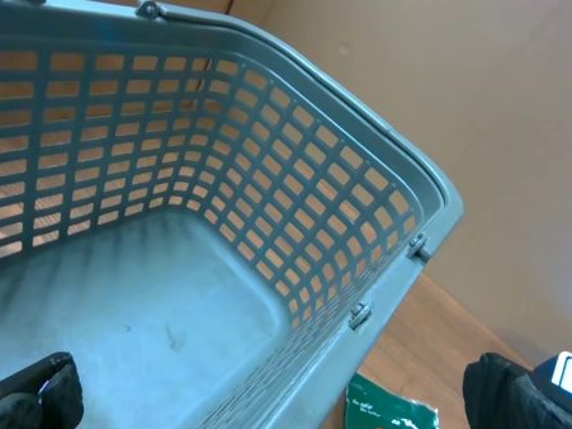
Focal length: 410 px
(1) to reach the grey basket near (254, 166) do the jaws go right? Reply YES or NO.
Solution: NO.
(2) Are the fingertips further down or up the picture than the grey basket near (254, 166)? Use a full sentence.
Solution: In the picture, the fingertips appear further down.
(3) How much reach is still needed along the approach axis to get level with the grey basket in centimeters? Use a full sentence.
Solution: For the fingertips to be even with the grey basket, the arm must advance 38.9 cm.
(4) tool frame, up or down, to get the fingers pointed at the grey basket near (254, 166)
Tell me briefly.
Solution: It's down in the gripper's frame.
